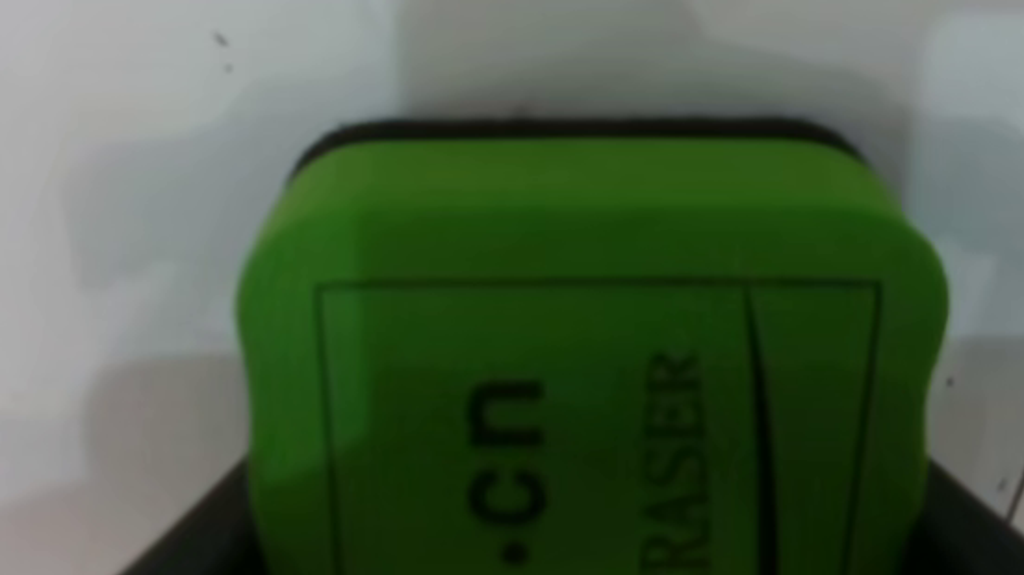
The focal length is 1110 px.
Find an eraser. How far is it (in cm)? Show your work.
Pixel: (592, 381)
Edge pixels: (249, 389), (926, 389)
Span in pixels = 926 − 249 = 677 px
Real span ≈ 5.5 cm
Distance from the camera = focal length × real span / span in pixels = 1110 × 5.5 / 677 = 9.0 cm
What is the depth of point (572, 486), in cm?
9.3
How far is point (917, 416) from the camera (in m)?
0.092
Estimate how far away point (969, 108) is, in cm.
10.7
